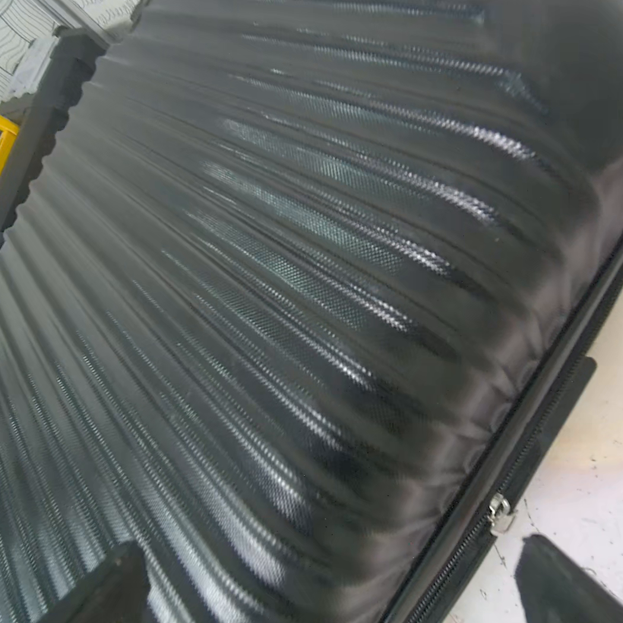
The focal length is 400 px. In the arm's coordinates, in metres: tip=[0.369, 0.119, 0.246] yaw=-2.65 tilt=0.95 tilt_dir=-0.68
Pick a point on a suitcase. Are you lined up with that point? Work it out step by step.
Suitcase: pixel (452, 113)
Going straight down, the gripper lands at: (413, 546)
Error right in the image ≈ 0.042 m
Error up in the image ≈ 0.111 m
Image right, in the arm's axes = (cos(yaw), sin(yaw)) = (cos(-2.65), sin(-2.65)) = (-0.882, -0.472)
Image up, in the arm's axes = (-sin(yaw), cos(yaw)) = (0.472, -0.882)
Move = error right × image right + error up × image up = 0.042 × (-0.882, -0.472) + 0.111 × (0.472, -0.882) = (0.015, -0.118) m
New position = tip + move = (0.369, 0.119) + (0.015, -0.118) = (0.384, 0.001) m
Distance to move = √(0.015² + (-0.118)²) = 0.119 m
Lined up (within 0.02 m)? 0.119 ≥ 0.02, so no
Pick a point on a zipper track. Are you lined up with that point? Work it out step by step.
Zipper track: pixel (424, 605)
Going straight down, the gripper lands at: (413, 546)
Error right in the image ≈ -0.011 m (measured parallel to the ground, though from here the point appears right of the landing spot)
Error up in the image ≈ -0.026 m
Image right, in the arm's axes = (cos(yaw), sin(yaw)) = (cos(-2.65), sin(-2.65)) = (-0.882, -0.472)
Image up, in the arm's axes = (-sin(yaw), cos(yaw)) = (0.472, -0.882)
Move = error right × image right + error up × image up = -0.011 × (-0.882, -0.472) + (-0.026) × (0.472, -0.882) = (-0.003, 0.028) m
New position = tip + move = (0.369, 0.119) + (-0.003, 0.028) = (0.366, 0.147) m
Distance to move = √((-0.003)² + 0.028²) = 0.028 m
Lined up (within 0.02 m)? 0.028 ≥ 0.02, so no
